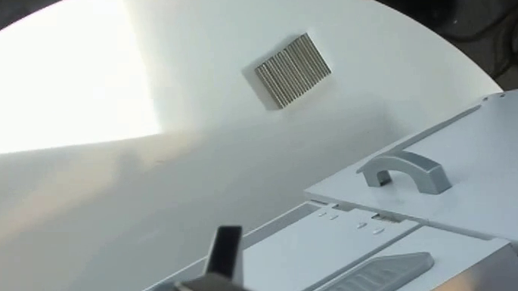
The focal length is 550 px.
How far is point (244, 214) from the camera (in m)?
0.67
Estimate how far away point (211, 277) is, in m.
0.12
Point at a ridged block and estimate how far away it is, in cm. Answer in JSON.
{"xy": [293, 70], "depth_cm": 68.2}
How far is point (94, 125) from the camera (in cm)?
63.5
